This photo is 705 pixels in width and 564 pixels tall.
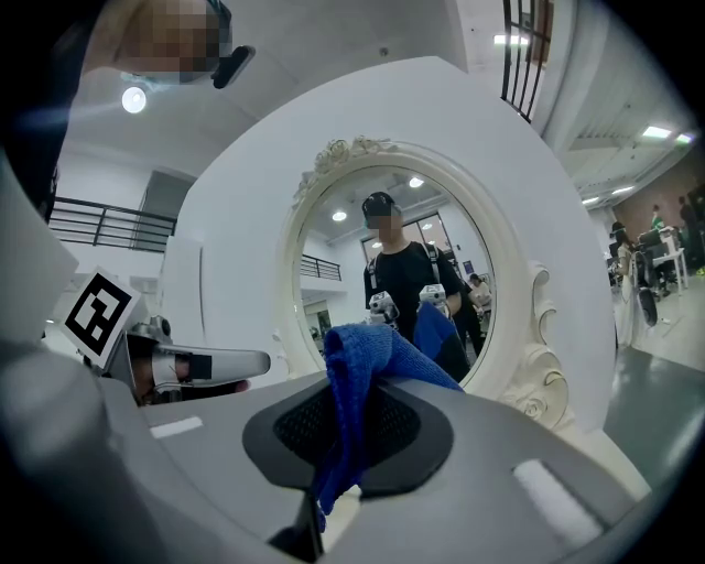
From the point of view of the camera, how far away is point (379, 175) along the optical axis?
372 mm

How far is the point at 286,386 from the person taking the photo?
75 millimetres

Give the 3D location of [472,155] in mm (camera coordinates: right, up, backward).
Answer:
(244, 262, -246)

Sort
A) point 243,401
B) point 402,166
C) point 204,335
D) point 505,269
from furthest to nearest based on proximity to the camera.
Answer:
1. point 204,335
2. point 402,166
3. point 505,269
4. point 243,401

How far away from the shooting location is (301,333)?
42.6cm

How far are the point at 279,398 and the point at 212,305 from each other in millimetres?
1125

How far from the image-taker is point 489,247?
0.230 meters

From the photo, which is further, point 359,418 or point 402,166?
point 402,166

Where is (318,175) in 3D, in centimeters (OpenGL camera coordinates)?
(-8.4, 28.0, -38.1)

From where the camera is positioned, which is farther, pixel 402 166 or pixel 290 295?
pixel 290 295

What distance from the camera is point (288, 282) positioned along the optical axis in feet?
1.440

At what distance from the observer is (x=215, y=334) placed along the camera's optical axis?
2.662 ft

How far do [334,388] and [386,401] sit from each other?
0.027 meters

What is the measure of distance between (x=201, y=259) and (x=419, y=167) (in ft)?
4.614

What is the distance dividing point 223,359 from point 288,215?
407mm

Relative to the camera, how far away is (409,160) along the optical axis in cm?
28.6

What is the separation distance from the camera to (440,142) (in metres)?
0.271

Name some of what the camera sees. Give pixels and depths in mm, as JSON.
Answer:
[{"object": "blue cloth", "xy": [358, 370], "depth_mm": 78}]
